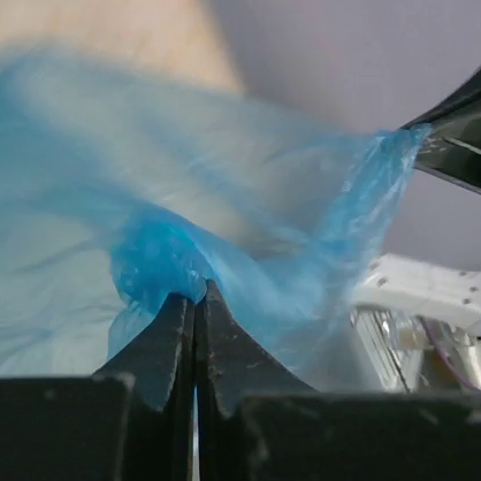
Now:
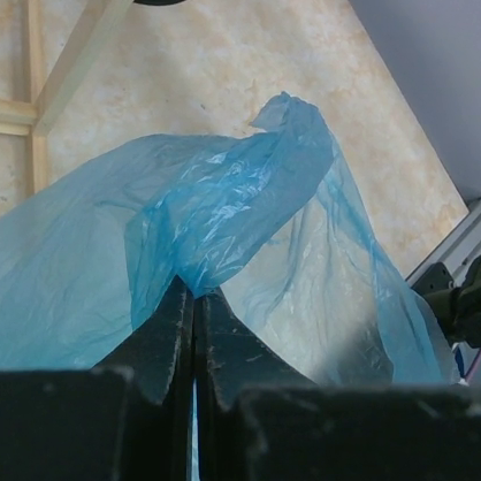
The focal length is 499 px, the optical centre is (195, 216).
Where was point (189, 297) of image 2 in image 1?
on the gripper
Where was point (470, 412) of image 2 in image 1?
on the gripper
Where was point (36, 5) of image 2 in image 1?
out of view
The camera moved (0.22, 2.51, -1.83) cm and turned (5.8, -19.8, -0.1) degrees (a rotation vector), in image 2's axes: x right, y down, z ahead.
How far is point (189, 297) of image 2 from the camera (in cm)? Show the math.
Match in image 1: it moves with the camera, so can't triangulate
Depth: about 12.3 cm
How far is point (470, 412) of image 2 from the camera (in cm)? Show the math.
Match in image 1: it moves with the camera, so can't triangulate
Depth: about 3.2 cm
